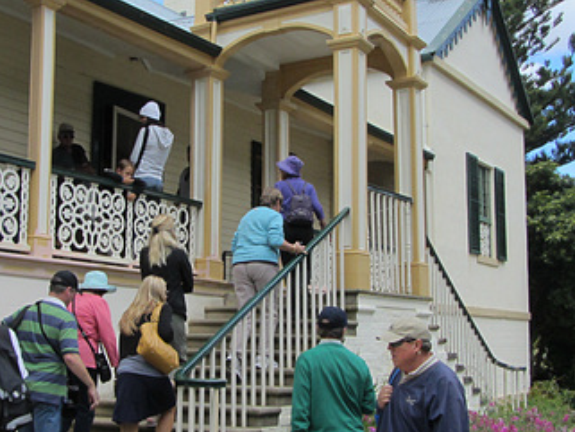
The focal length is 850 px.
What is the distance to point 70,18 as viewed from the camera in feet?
31.8

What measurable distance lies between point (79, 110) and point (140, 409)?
18.0ft

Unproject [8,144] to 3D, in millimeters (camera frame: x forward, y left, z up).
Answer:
(9756, 3291, 845)

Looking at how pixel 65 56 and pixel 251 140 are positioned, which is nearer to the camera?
pixel 65 56

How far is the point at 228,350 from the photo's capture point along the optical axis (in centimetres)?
851

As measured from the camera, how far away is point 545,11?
87.3 feet

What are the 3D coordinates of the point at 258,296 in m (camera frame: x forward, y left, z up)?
(7.48, 0.26, -0.71)

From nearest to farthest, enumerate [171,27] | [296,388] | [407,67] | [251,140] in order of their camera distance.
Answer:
[296,388] → [171,27] → [407,67] → [251,140]

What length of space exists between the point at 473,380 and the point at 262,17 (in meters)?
5.46

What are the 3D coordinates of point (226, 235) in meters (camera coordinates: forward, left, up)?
(13.65, 0.99, -0.32)

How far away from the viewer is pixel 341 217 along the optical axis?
9.71 m

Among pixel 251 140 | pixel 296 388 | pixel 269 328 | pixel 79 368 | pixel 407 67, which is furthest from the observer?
pixel 251 140

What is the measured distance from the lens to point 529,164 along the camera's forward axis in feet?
82.3

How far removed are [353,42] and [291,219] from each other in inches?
95.3

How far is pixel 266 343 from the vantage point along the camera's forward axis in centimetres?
766

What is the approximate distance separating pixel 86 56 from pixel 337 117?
342 centimetres

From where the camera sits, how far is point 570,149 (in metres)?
26.9

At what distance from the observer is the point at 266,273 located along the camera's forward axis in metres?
8.28

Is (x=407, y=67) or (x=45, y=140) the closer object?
(x=45, y=140)

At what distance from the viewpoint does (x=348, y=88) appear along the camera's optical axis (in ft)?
33.2

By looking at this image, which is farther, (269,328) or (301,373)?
(269,328)

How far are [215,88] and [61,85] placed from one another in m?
1.96

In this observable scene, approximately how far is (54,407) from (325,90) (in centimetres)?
1152
